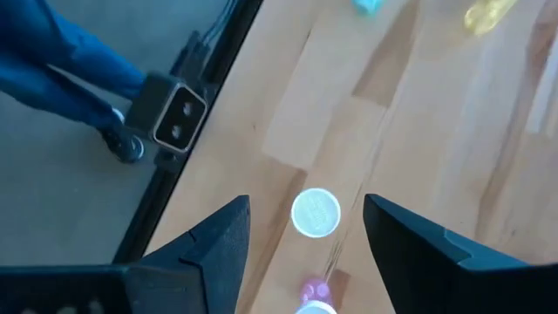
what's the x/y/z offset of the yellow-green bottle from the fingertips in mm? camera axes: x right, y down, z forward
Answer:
[142, -128, 111]
